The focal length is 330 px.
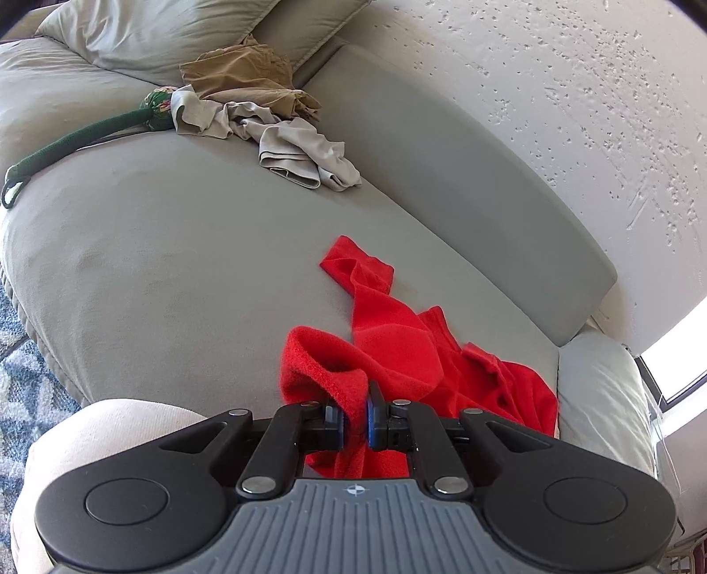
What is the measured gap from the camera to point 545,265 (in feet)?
2.087

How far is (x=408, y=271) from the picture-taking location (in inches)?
18.41

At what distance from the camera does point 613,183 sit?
1.951 feet

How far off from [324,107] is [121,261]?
0.614m

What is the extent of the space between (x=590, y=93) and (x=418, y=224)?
57.9cm

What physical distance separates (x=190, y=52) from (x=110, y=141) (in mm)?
324

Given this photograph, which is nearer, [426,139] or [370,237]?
[370,237]

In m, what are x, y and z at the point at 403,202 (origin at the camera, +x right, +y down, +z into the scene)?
(0.095, -0.227, 0.655)

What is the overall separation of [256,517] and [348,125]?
0.737m

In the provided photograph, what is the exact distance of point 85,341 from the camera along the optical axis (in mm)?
158

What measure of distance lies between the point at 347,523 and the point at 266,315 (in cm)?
22.1

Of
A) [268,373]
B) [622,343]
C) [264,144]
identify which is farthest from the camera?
[622,343]

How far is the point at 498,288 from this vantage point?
66.3 cm

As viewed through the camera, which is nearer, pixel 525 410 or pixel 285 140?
pixel 525 410

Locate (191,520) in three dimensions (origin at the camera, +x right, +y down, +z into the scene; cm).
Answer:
(-3.1, 3.8, 4.6)

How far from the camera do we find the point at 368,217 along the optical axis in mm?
510

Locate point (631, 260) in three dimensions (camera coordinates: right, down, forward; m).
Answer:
(0.748, -0.139, 0.660)

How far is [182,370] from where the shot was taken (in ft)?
0.609

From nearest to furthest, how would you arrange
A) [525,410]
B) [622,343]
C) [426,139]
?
[525,410]
[426,139]
[622,343]

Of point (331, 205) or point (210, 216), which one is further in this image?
point (331, 205)

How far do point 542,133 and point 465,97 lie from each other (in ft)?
0.683

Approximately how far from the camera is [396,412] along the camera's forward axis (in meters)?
0.108

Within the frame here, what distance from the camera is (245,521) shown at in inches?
1.89
